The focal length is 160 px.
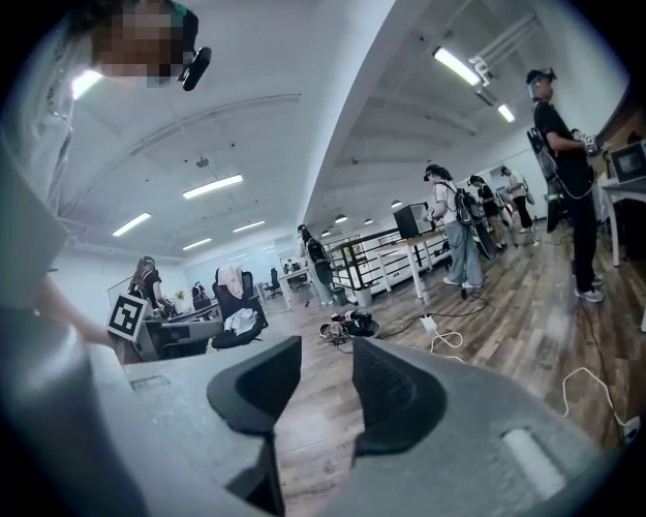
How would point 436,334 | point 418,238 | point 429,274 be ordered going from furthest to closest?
point 429,274
point 418,238
point 436,334

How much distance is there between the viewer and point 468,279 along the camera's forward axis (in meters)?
1.503

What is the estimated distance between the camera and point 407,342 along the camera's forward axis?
1121 mm

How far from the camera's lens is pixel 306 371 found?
1.187 m

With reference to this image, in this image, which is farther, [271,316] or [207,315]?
[271,316]

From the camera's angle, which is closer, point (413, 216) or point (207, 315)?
point (207, 315)

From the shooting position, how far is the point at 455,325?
1038 millimetres

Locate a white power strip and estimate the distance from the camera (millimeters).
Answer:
(429, 325), 1189 millimeters

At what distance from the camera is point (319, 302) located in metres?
3.312

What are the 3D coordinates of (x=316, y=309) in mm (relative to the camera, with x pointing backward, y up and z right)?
(-2906, -982, -120)

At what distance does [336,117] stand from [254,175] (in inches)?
135.85

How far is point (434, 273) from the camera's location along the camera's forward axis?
252.5cm

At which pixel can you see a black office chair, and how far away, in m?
[252, 305], 1.675 m

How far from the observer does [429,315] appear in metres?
1.304

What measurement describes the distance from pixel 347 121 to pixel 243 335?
7.768 feet

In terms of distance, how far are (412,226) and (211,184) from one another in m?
3.572

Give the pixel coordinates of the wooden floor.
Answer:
[511,325]

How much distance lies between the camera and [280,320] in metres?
2.902

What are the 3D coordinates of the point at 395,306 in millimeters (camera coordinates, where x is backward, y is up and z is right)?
(-1880, -629, 944)

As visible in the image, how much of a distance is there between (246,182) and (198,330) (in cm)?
497.8
